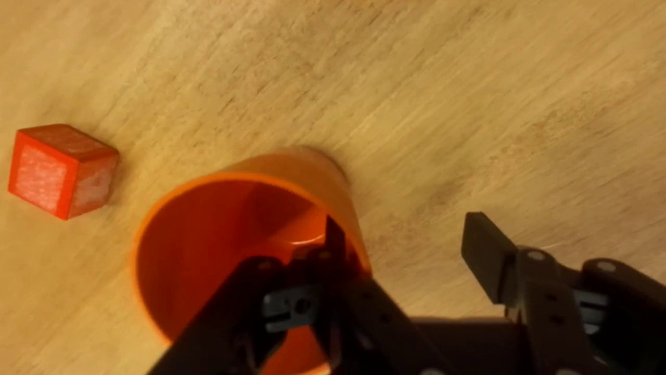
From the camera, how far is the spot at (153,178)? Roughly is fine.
22 centimetres
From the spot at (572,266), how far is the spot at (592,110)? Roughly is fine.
7 centimetres
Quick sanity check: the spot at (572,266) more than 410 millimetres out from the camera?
no
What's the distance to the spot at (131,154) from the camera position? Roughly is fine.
21 centimetres
